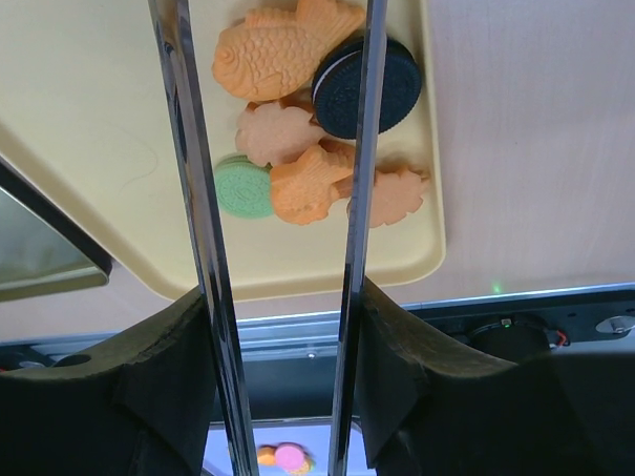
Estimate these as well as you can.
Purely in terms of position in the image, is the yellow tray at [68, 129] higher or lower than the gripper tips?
In the image, the yellow tray at [68, 129] appears higher than the gripper tips.

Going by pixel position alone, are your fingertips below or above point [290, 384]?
The fingertips appear above point [290, 384] in the picture.

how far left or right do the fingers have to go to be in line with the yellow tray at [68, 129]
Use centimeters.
It's 12 centimeters to the left.

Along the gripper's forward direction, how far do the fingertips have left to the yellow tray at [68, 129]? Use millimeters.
97 millimeters more.

